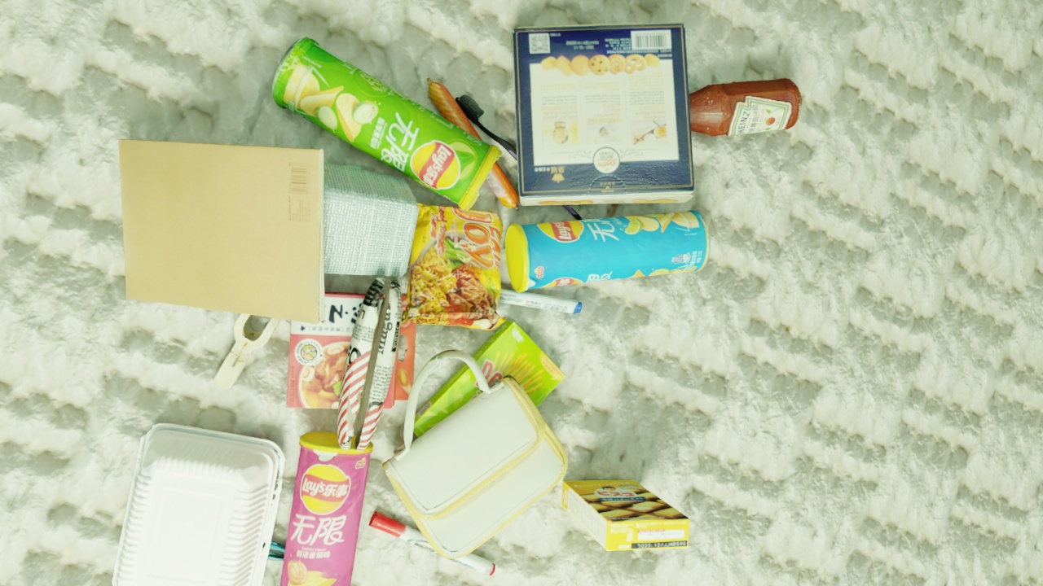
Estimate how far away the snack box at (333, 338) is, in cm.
74.6
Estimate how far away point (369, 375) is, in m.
0.665
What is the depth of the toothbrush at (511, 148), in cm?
80.2
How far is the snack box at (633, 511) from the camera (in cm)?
77.6
